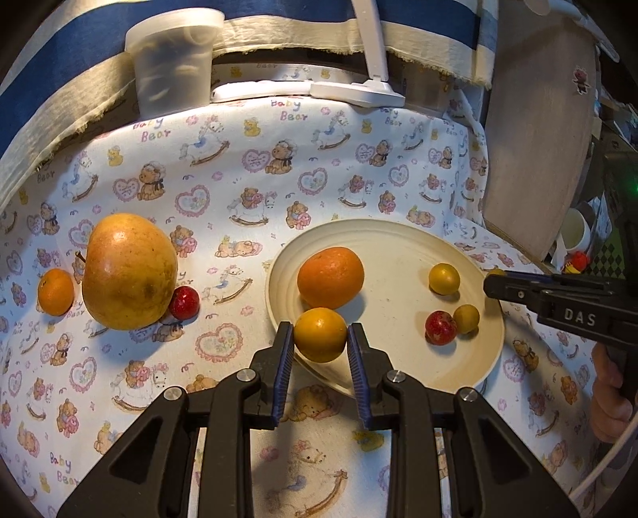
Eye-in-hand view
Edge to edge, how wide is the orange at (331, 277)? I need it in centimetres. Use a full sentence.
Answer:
The physical width of the orange at (331, 277) comes out to 4.9 cm.
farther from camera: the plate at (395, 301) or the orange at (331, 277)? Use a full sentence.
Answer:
Comparing the orange at (331, 277) and the plate at (395, 301), the more distant object is the plate.
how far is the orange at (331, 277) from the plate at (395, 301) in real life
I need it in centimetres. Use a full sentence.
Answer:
The vector from the plate at (395, 301) to the orange at (331, 277) has a length of 7.1 cm.
